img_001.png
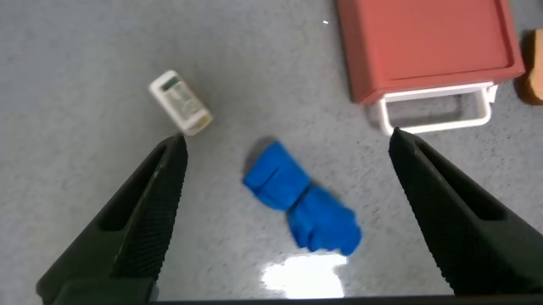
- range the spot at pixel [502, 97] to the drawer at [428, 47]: 0.18 m
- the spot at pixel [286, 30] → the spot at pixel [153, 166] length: 0.39 m
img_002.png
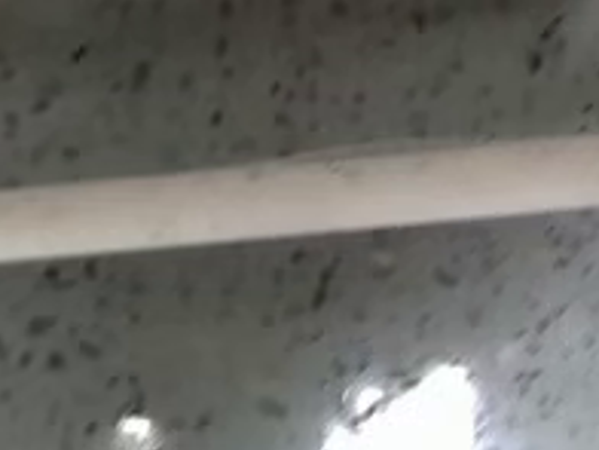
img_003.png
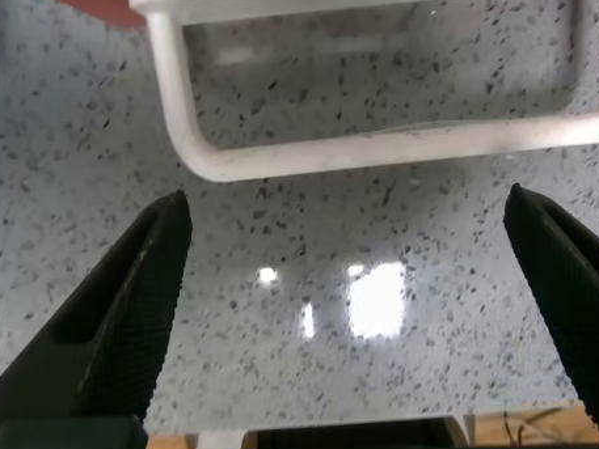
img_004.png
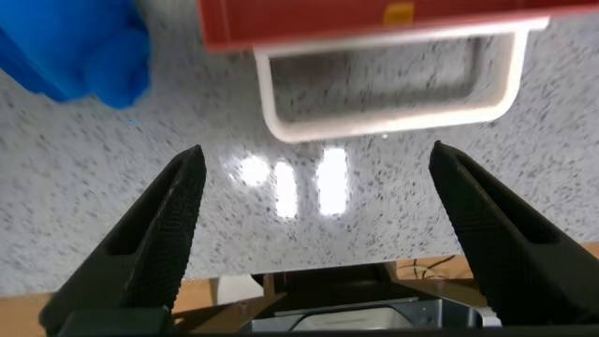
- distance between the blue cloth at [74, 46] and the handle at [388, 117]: 0.16 m
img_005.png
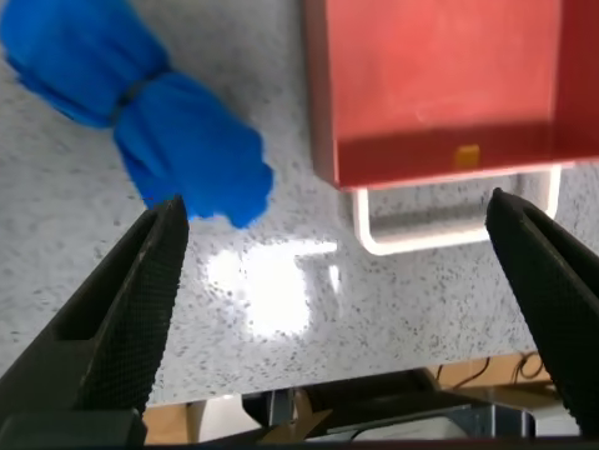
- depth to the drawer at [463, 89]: 0.29 m
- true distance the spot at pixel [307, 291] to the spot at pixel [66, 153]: 0.19 m
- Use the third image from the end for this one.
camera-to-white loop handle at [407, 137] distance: 0.13 m
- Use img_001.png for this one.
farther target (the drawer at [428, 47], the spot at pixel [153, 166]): the drawer at [428, 47]
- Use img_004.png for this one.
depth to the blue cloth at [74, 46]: 0.14 m
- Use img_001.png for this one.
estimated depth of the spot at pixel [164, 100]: 0.36 m
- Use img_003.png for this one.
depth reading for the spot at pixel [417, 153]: 0.13 m
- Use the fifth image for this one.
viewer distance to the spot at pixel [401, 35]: 0.28 m
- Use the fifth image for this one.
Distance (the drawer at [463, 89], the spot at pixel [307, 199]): 0.14 m
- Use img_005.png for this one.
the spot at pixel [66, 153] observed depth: 0.25 m
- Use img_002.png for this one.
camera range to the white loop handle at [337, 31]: 0.17 m
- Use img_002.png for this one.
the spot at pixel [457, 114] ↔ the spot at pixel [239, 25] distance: 0.04 m
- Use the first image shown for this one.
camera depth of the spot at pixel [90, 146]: 0.39 m
